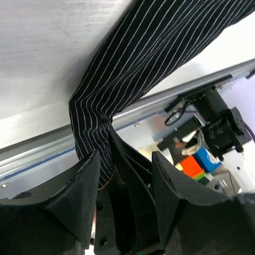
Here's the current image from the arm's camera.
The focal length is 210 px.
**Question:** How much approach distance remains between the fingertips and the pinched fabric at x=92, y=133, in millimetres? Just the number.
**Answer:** 35

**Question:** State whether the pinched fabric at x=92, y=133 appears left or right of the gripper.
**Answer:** left

